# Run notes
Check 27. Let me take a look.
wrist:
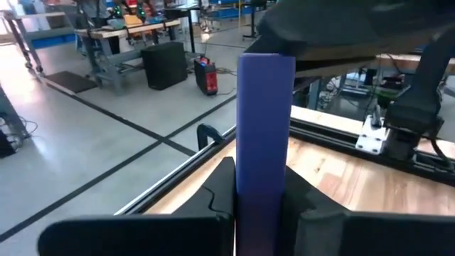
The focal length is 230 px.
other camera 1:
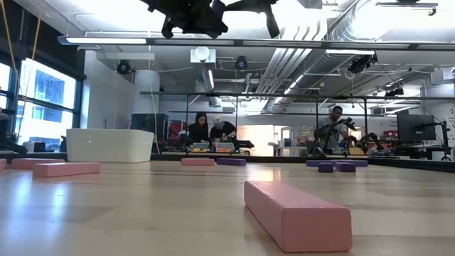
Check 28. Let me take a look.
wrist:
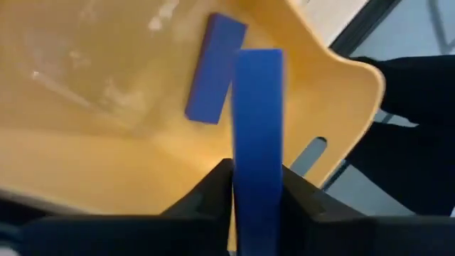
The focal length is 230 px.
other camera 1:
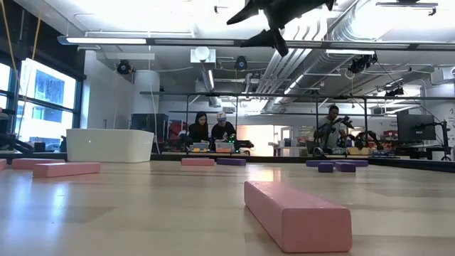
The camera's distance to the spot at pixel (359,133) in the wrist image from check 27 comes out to 61.5 cm.
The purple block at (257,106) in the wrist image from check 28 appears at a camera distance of 6.6 cm.
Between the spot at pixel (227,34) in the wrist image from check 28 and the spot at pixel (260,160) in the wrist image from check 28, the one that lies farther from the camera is the spot at pixel (227,34) in the wrist image from check 28.
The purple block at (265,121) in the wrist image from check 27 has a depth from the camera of 6.9 cm.
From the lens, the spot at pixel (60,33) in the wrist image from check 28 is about 13.4 cm away.
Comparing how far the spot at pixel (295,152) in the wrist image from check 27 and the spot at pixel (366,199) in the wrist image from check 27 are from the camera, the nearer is the spot at pixel (366,199) in the wrist image from check 27.
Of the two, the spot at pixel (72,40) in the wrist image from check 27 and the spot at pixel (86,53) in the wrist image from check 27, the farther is the spot at pixel (72,40) in the wrist image from check 27.
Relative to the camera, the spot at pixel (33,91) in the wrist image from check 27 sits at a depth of 376.7 cm.
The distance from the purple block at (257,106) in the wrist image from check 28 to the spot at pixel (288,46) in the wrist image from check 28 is 12.6 cm.
